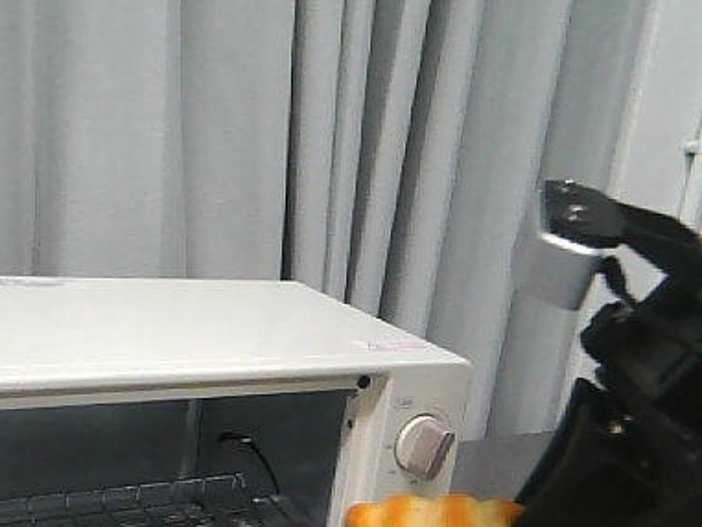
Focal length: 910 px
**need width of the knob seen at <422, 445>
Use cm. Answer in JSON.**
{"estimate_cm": 2.9}

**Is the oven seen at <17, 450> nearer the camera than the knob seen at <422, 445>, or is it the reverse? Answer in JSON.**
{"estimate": "knob"}

